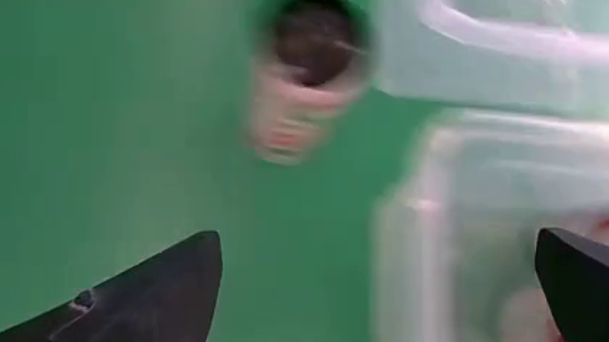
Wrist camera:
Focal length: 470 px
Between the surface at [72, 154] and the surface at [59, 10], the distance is 4.4 inches.
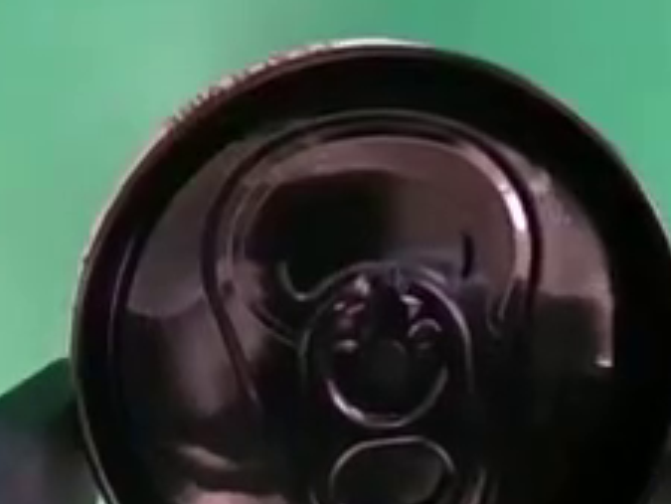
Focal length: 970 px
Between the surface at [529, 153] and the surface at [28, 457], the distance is 2.0 inches.
